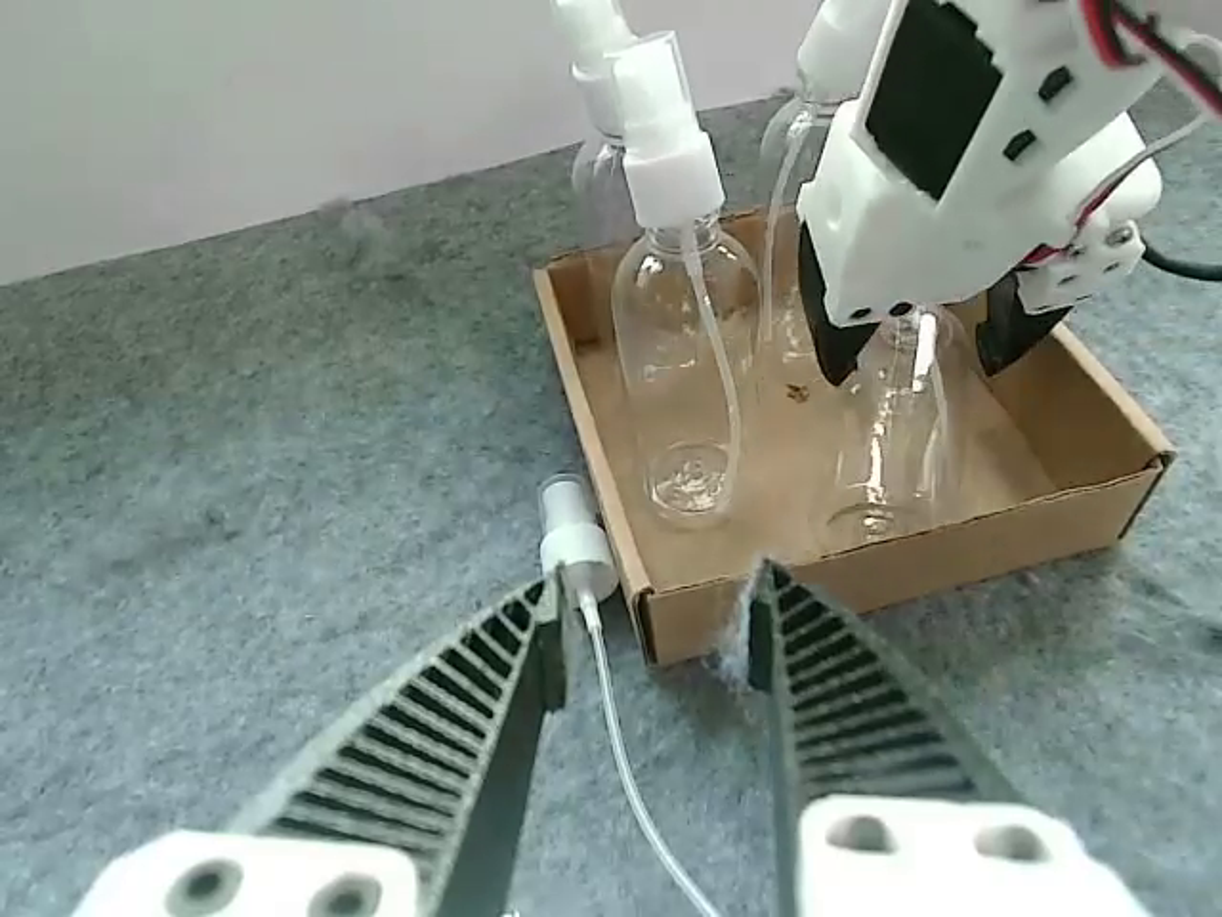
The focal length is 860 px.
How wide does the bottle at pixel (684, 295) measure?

38 millimetres

